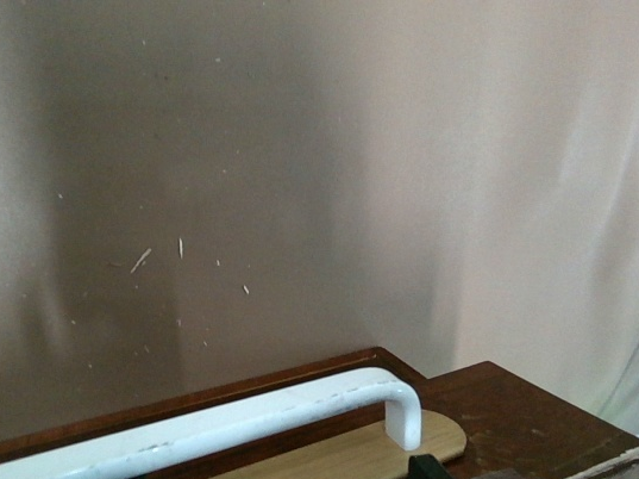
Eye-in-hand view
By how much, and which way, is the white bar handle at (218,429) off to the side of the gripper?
Left by 0.013 m
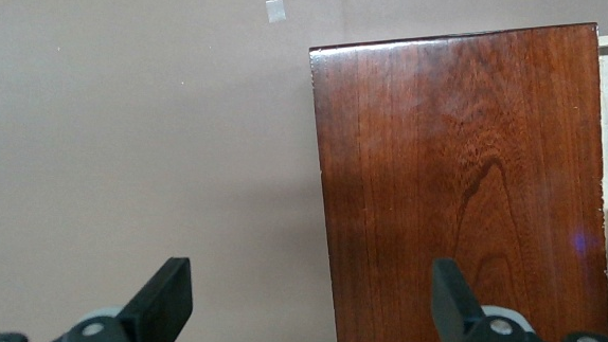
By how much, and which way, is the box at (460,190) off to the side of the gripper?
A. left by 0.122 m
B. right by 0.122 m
B.
